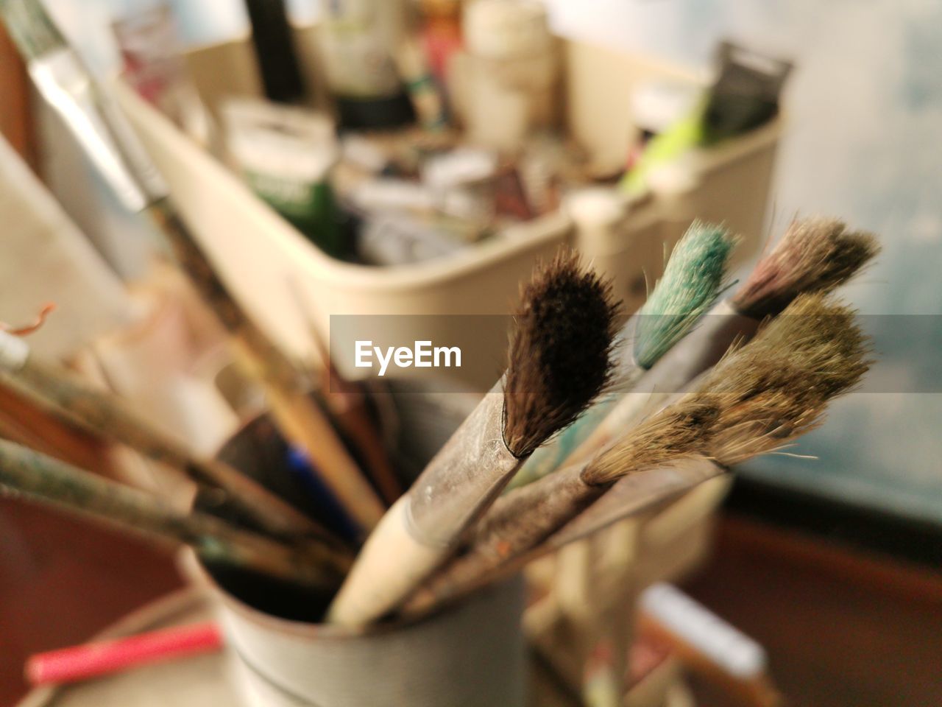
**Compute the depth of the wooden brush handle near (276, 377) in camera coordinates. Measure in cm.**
29.5 centimetres.

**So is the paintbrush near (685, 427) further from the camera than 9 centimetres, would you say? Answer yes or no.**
Yes.

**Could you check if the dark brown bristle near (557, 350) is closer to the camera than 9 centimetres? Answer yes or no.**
No.

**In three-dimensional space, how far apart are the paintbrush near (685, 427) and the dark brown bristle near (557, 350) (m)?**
0.027 metres.

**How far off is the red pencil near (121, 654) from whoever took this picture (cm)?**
37.3 centimetres.

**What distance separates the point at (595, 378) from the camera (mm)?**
184 millimetres.

